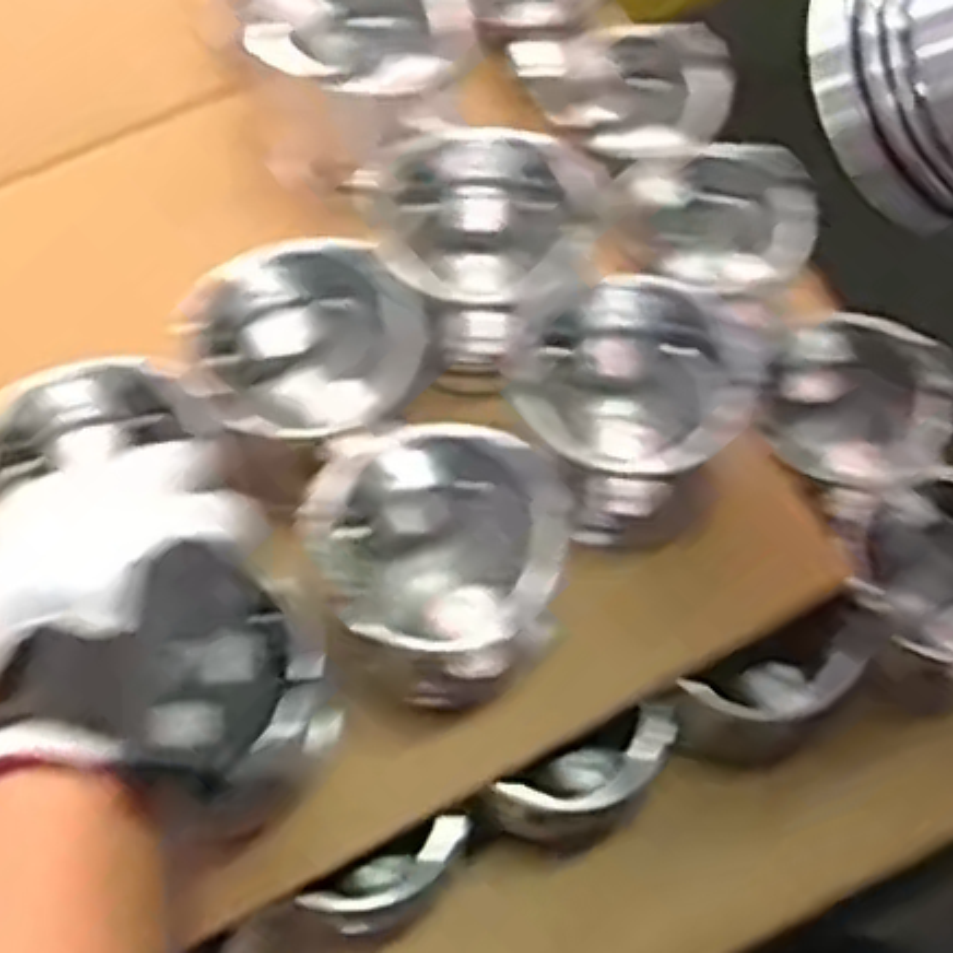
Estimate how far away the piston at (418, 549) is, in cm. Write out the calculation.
Edges: (438, 422), (436, 711)
Real span: about 11.3 cm
Apparent span = sqrt((438 - 436)^2 + (711 - 422)^2) = 289 px
Focal length: about 1330 px
Depth = focal length * real span / apparent span = 1330 * 11.3 / 289 = 52.0 cm
